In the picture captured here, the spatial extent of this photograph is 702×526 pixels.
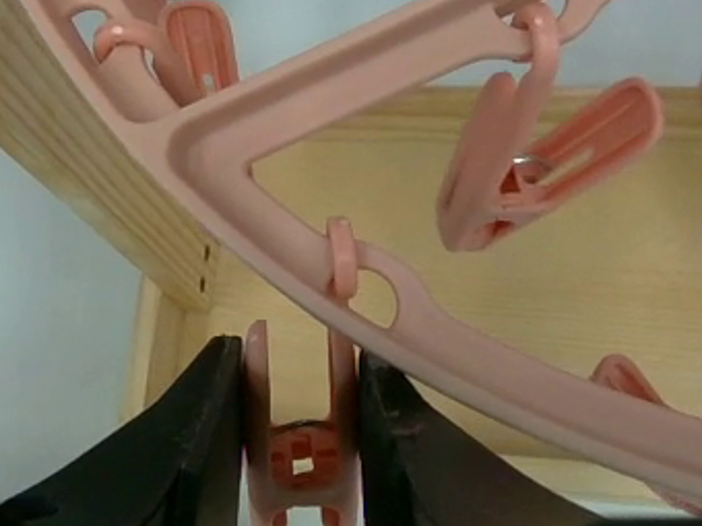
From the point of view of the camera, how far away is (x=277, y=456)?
146 mm

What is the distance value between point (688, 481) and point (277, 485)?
6.8 cm

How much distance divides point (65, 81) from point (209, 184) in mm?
229

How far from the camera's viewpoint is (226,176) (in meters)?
0.113

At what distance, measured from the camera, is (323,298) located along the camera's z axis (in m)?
0.107

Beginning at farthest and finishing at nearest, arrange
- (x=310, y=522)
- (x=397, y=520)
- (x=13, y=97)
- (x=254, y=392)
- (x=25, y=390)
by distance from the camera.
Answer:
(x=25, y=390), (x=310, y=522), (x=13, y=97), (x=254, y=392), (x=397, y=520)

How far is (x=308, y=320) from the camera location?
0.514 meters

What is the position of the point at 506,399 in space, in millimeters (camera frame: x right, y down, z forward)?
(20, 18, 107)

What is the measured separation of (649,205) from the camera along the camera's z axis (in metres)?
0.511

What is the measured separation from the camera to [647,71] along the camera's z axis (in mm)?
546

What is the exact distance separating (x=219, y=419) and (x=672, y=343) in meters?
0.428

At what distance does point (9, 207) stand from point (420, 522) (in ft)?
1.851

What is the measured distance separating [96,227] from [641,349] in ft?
1.040

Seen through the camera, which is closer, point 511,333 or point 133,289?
point 511,333

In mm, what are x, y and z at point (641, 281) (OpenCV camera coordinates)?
(173, 11, 497)

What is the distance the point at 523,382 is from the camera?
10.8cm

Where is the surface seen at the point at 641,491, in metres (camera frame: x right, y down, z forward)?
(0.147, 0.117, 0.422)

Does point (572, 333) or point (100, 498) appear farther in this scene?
point (572, 333)

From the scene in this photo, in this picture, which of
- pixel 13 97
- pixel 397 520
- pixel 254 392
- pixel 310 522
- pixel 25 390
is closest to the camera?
pixel 397 520

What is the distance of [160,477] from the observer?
8.3 centimetres

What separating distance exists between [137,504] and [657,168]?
498 mm

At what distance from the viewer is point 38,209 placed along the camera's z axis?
0.567m

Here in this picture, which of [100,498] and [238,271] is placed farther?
[238,271]
